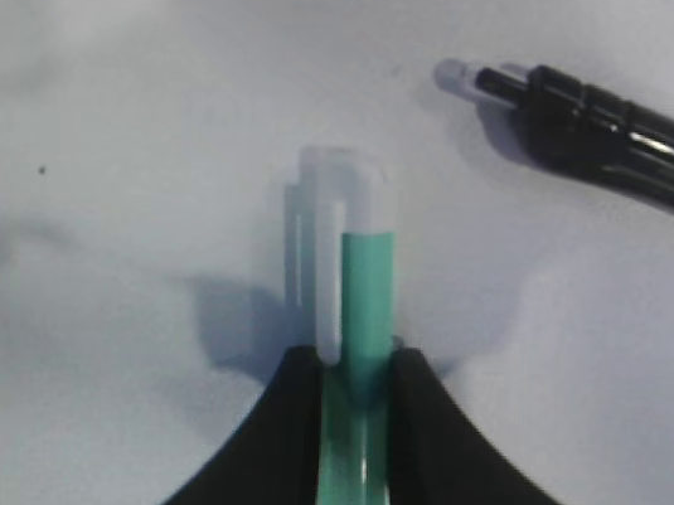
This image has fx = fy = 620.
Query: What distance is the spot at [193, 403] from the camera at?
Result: About 12.3 centimeters.
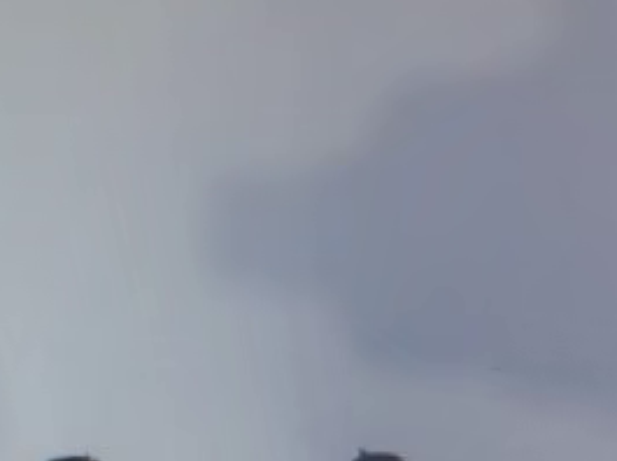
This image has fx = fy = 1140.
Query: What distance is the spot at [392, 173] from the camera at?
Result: About 26.4 centimeters.
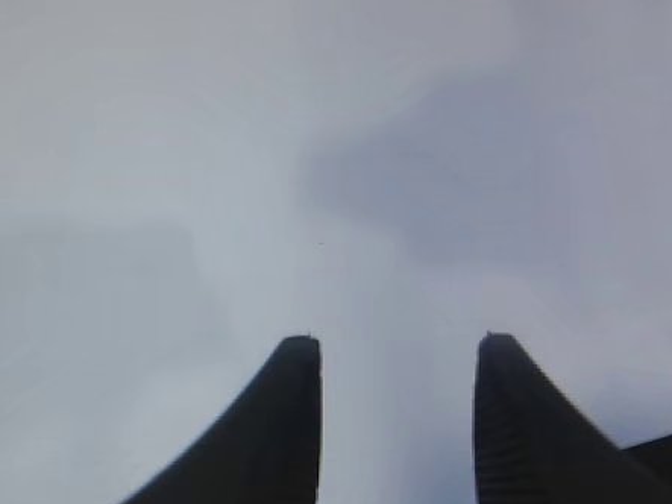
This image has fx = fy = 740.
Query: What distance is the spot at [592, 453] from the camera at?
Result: About 8.4 centimeters.
